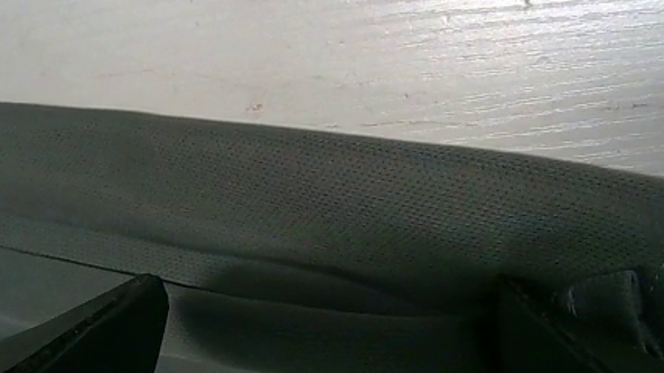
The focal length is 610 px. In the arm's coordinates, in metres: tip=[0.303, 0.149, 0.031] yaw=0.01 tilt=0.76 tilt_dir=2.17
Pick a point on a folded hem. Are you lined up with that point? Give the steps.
Folded hem: pixel (370, 207)
Spot straight below the gripper: (360, 270)
Error right in the picture ≈ 0.003 m
Error up in the picture ≈ 0.018 m
Picture right, in the arm's axes = (cos(yaw), sin(yaw)) = (cos(0.01), sin(0.01)) = (1.000, 0.010)
Picture up, in the arm's axes = (-sin(yaw), cos(yaw)) = (-0.010, 1.000)
Move = error right · picture right + error up · picture up = 0.003 · (1.000, 0.010) + 0.018 · (-0.010, 1.000) = (0.003, 0.018) m
New position = tip + move = (0.303, 0.149) + (0.003, 0.018) = (0.306, 0.167) m
Distance to move = √(0.003² + 0.018²) = 0.018 m
Lined up (within 0.02 m)? 0.018 < 0.02, so yes
